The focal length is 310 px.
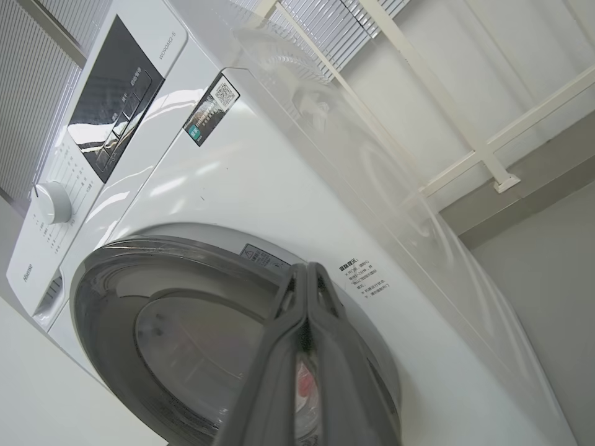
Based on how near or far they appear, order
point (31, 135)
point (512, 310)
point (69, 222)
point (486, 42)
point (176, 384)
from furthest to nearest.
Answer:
point (31, 135), point (486, 42), point (512, 310), point (176, 384), point (69, 222)

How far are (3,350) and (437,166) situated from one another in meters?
2.279

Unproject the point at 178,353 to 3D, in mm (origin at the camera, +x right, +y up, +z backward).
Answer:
(-211, -231, -519)

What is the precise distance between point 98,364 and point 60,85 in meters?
1.311

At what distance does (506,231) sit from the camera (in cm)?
102.8

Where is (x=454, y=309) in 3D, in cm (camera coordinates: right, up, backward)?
(18.6, -10.2, -34.9)

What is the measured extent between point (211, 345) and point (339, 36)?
120.1 centimetres

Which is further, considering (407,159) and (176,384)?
(407,159)

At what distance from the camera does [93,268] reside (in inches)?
14.04

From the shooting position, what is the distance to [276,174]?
0.298 metres

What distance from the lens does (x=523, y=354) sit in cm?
48.9

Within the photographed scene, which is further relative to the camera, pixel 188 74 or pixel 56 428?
pixel 56 428

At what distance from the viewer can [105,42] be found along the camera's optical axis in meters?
0.304

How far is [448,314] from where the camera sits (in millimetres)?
322

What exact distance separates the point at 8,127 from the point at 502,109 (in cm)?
222.1

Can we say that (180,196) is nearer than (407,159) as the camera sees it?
Yes

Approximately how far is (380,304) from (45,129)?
1.731m

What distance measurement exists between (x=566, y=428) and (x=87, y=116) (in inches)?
30.31

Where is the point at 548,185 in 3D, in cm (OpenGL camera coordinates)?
(80.2, 12.1, -95.5)

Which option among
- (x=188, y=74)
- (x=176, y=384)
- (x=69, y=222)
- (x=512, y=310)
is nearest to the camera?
(x=188, y=74)

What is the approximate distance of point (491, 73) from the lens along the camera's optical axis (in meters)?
1.123

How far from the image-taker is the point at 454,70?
3.809 feet

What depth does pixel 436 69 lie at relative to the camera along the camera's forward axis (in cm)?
117.9
